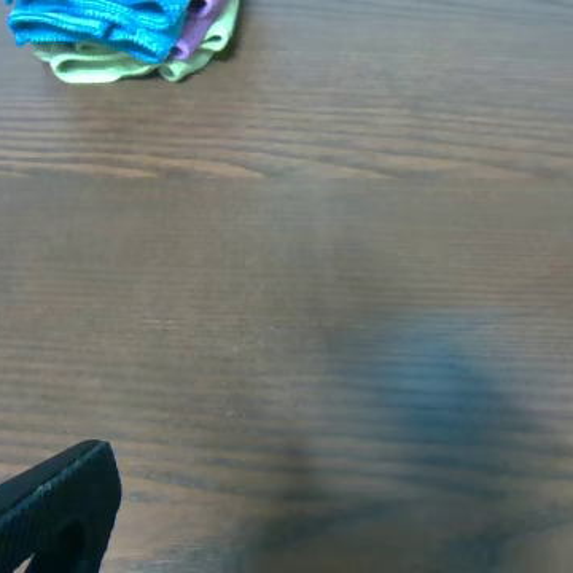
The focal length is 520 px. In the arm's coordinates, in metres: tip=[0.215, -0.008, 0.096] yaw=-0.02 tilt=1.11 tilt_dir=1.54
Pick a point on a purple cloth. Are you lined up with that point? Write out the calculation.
Purple cloth: at (196, 31)
Spot straight below the gripper: (338, 571)
Offset right in the picture ~ -0.103 m
Offset up in the picture ~ 0.323 m
Picture right, in the arm's axes = (cos(yaw), sin(yaw)) = (cos(-0.02), sin(-0.02)) = (1.000, -0.020)
Picture up, in the arm's axes = (-sin(yaw), cos(yaw)) = (0.020, 1.000)
Move = offset right * picture right + offset up * picture up = -0.103 * (1.000, -0.020) + 0.323 * (0.020, 1.000) = (-0.097, 0.325) m
Target = tip + move = (0.215, -0.008) + (-0.097, 0.325) = (0.118, 0.317) m
Distance to move = sqrt((-0.097)**2 + 0.325**2) = 0.339 m
Lined up (within 0.02 m)? 0.339 >= 0.02, so no
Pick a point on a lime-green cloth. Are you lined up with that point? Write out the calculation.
Lime-green cloth: at (86, 62)
Spot straight below the gripper: (338, 571)
Offset right in the picture ~ -0.174 m
Offset up in the picture ~ 0.297 m
Picture right, in the arm's axes = (cos(yaw), sin(yaw)) = (cos(-0.02), sin(-0.02)) = (1.000, -0.020)
Picture up, in the arm's axes = (-sin(yaw), cos(yaw)) = (0.020, 1.000)
Move = offset right * picture right + offset up * picture up = -0.174 * (1.000, -0.020) + 0.297 * (0.020, 1.000) = (-0.168, 0.300) m
Target = tip + move = (0.215, -0.008) + (-0.168, 0.300) = (0.047, 0.292) m
Distance to move = sqrt((-0.168)**2 + 0.300**2) = 0.344 m
Lined up (within 0.02 m)? 0.344 >= 0.02, so no
